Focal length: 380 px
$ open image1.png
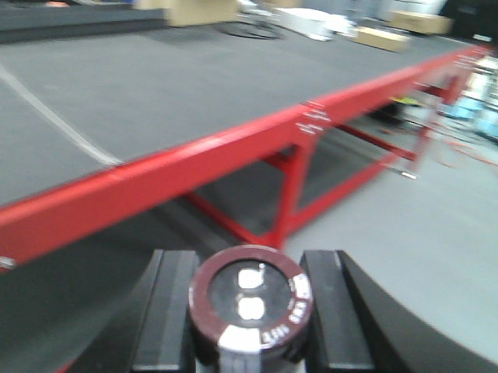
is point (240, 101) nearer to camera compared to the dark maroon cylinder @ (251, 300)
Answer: no
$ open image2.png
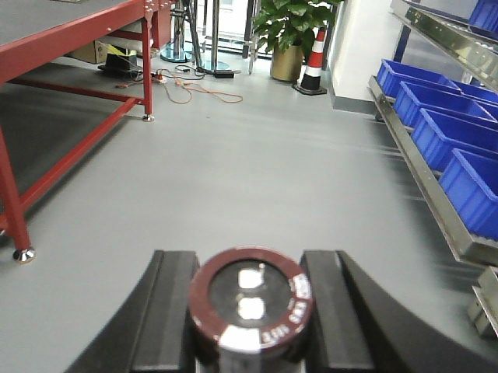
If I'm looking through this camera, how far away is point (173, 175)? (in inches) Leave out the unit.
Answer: 79.4
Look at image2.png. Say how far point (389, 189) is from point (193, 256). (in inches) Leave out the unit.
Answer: 85.2
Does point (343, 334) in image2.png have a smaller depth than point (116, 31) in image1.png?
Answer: yes
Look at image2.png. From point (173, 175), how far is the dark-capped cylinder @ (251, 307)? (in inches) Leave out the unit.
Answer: 77.2
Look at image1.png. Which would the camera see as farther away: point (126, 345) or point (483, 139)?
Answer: point (483, 139)
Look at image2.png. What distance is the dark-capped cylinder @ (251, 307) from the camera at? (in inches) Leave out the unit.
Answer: 3.8
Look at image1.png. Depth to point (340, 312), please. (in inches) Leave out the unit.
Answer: 3.7
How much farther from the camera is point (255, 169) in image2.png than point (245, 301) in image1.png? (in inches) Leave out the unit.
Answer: 80.6
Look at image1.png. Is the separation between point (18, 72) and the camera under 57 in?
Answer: yes
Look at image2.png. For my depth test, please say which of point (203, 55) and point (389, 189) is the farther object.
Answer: point (203, 55)
